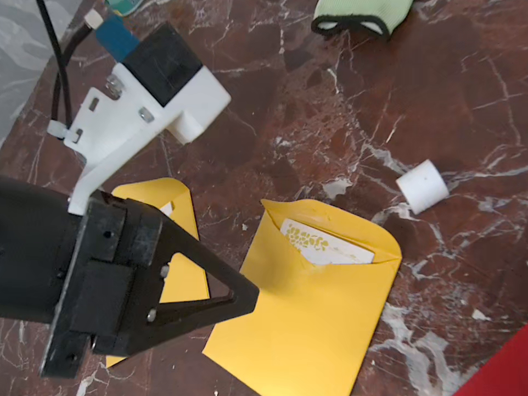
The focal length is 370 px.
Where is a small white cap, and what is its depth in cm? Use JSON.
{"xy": [422, 185], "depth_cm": 21.5}
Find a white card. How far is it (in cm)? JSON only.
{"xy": [323, 247], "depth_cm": 25.1}
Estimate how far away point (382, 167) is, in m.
0.256
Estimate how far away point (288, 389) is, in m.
0.234
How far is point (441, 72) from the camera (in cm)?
25.9
